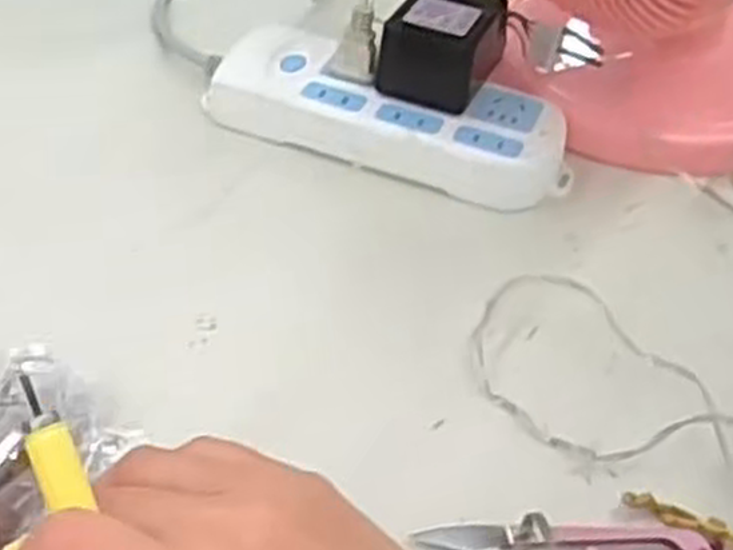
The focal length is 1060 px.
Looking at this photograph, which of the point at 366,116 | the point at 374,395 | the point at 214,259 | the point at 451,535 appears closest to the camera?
the point at 451,535

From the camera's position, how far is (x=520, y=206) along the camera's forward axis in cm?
53.6

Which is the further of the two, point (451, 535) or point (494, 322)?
point (494, 322)

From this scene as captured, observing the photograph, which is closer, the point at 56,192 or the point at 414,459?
the point at 414,459

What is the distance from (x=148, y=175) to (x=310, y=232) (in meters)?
0.10

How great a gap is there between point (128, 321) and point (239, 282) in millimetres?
53

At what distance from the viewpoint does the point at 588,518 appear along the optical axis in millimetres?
400

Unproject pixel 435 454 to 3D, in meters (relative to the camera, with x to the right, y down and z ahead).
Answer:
(0.027, 0.070, 0.417)

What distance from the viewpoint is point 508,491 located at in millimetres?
403

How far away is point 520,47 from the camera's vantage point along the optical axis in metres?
0.59

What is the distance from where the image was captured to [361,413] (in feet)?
1.41

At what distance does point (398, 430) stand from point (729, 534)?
4.99 inches

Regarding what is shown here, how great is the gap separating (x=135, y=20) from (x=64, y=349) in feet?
0.88

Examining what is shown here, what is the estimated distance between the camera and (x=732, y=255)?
0.52m

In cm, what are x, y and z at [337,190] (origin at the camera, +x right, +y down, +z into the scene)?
(-1.5, -4.3, 53.4)

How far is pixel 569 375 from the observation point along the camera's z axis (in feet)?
1.46

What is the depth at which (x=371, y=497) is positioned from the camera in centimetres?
40.2

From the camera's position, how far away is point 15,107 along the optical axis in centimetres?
56.8

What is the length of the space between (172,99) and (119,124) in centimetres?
3.4

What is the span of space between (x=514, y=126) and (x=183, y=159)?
172 mm

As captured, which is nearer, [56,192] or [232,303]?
[232,303]

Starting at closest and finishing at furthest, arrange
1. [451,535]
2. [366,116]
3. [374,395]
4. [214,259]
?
[451,535] → [374,395] → [214,259] → [366,116]

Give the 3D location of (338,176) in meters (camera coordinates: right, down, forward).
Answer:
(-0.015, -0.051, 0.542)
